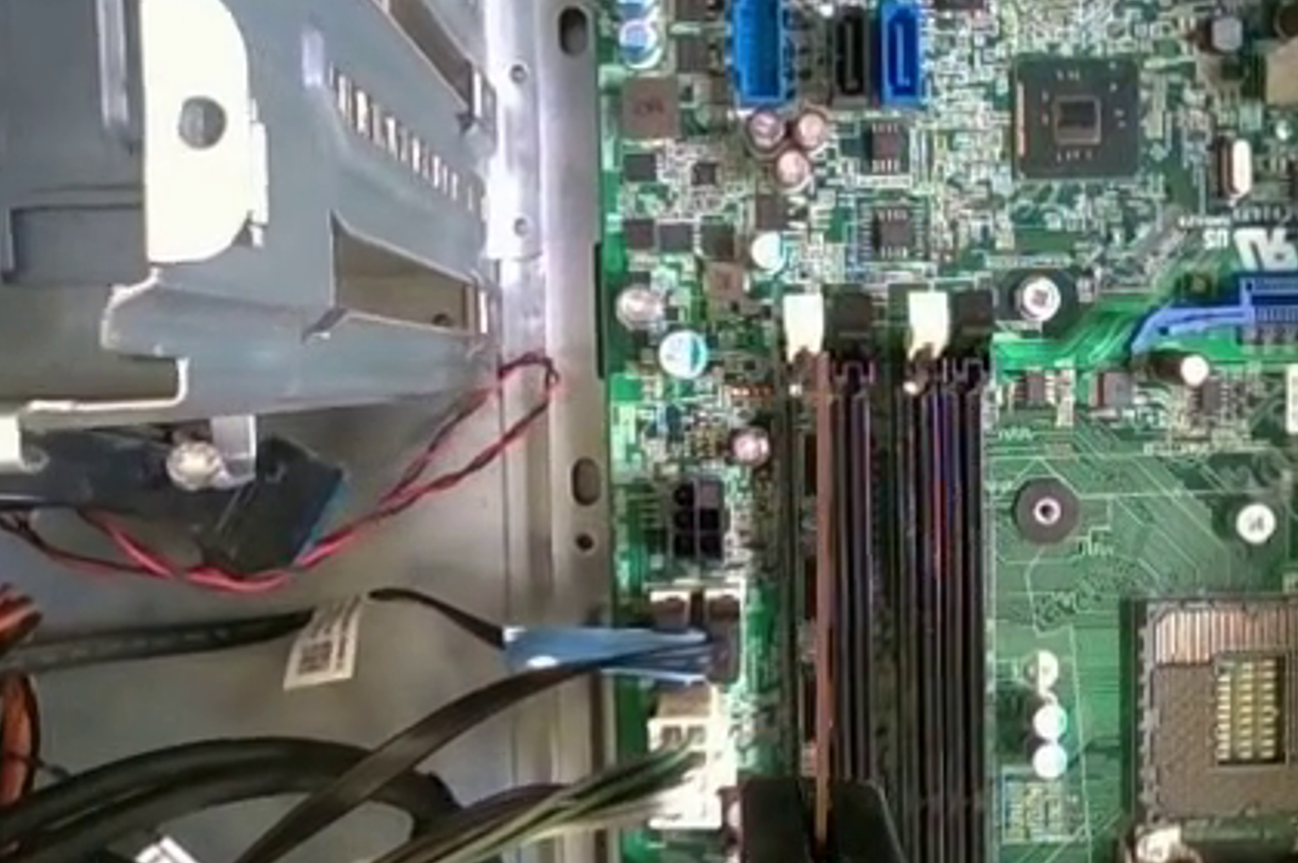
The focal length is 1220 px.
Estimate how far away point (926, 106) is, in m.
0.220
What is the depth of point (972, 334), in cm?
20.9
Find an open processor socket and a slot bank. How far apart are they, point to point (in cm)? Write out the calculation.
Open processor socket: pixel (1250, 713), depth: about 22.8 cm
Slot bank: pixel (886, 559), depth: about 22.0 cm
Gap in the image plane: about 7.6 cm
Depth gap = 22.8 - 22.0 = 0.8 cm
Straight-line distance = sqrt(gap in the image plane^2 + depth gap^2) = sqrt(7.6^2 + 0.8^2) = 7.6 cm
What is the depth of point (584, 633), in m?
0.207
